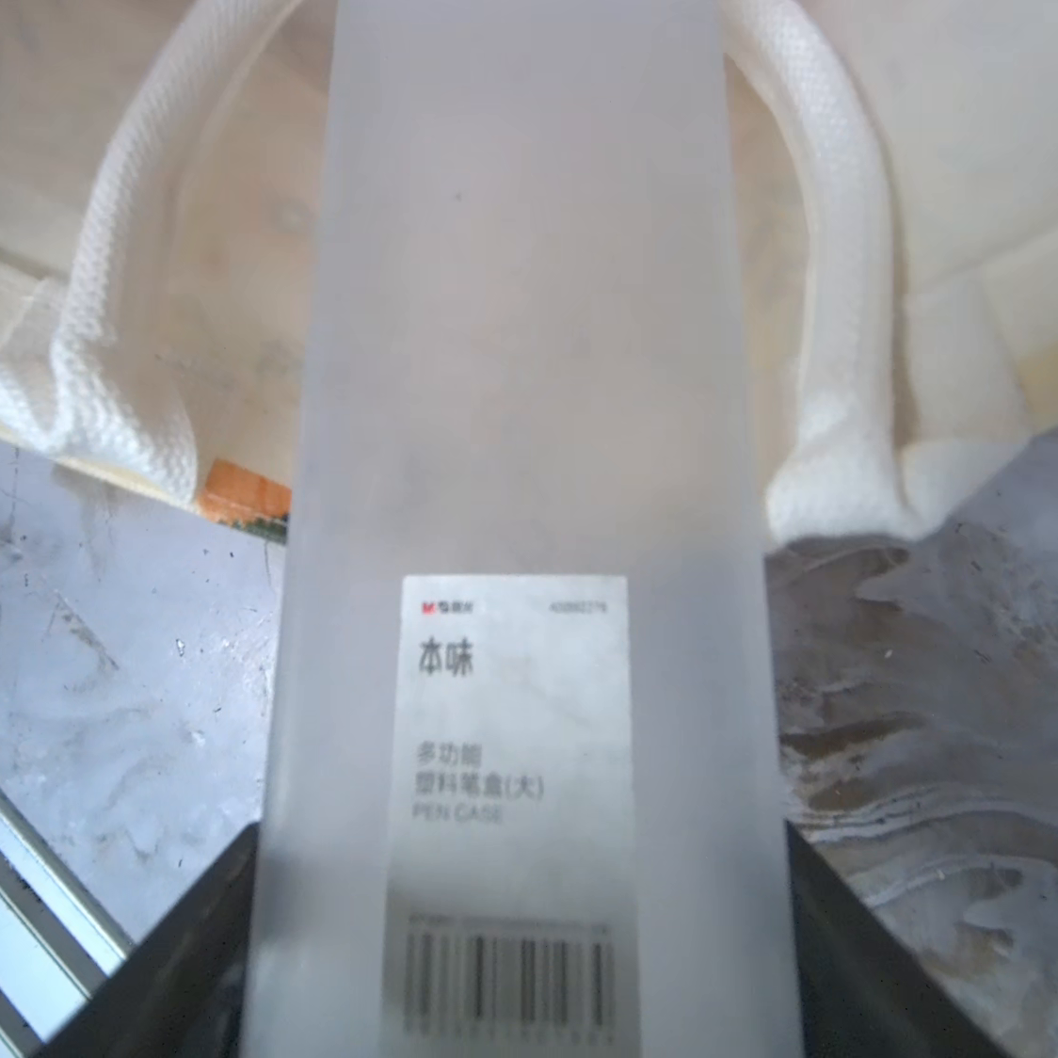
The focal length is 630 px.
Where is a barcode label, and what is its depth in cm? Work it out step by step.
Pixel: (527, 981)
Edges: (402, 979), (614, 986)
Apparent span = √((614 − 402)² + (986 − 979)²) = 212 px
Physical span ≈ 2.5 cm
Depth = focal length × physical span ÷ apparent span = 630 × 2.5 ÷ 212 = 7.4 cm
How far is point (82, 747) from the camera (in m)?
0.23
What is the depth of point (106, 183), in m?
0.12
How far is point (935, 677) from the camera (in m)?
0.20
